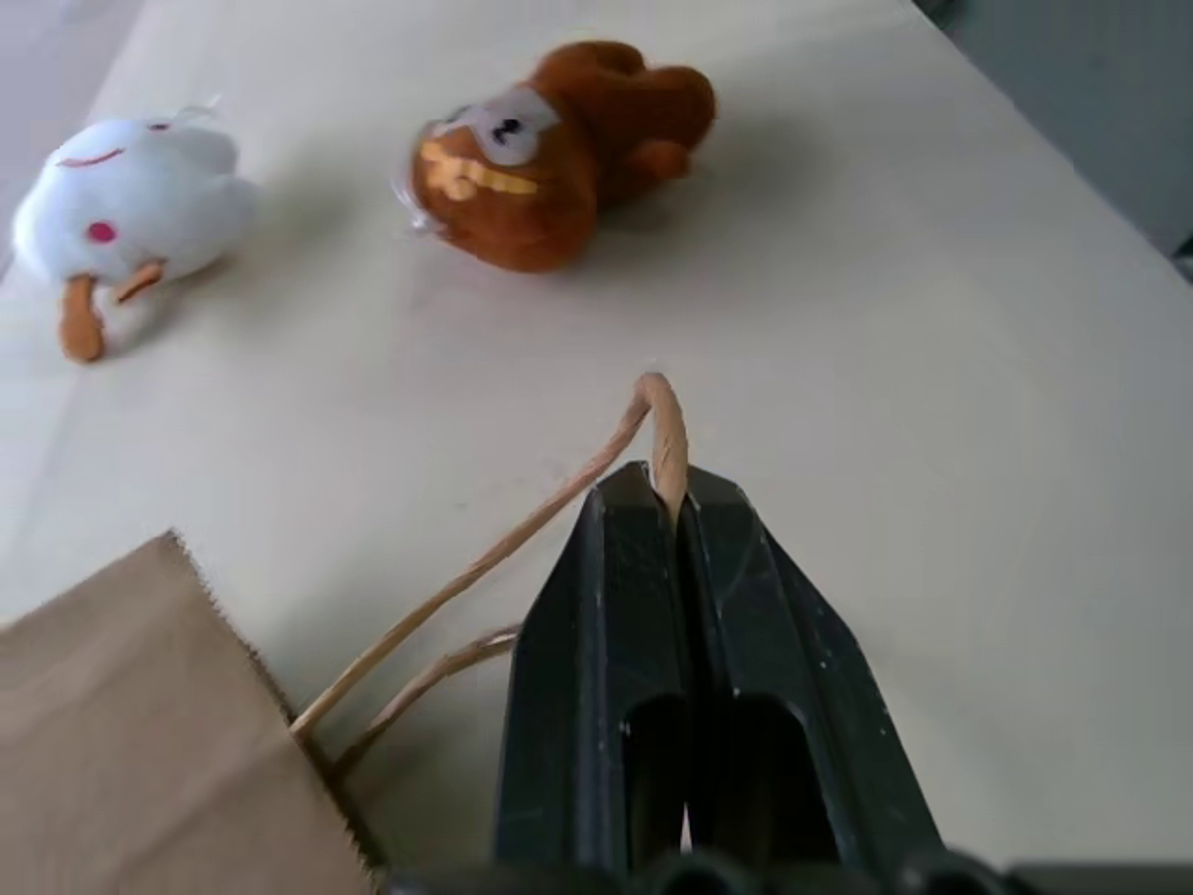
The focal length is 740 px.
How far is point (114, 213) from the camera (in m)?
0.245
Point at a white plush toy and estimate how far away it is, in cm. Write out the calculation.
Location: (131, 202)
Edges: (45, 280), (224, 133)
Span in the image = √((224 − 45)² + (280 − 133)²) = 232 px
Actual span ≈ 8.1 cm
Depth = focal length × actual span / span in the image = 740 × 8.1 / 232 = 25.8 cm
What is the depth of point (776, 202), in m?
0.229
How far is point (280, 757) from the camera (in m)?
0.132
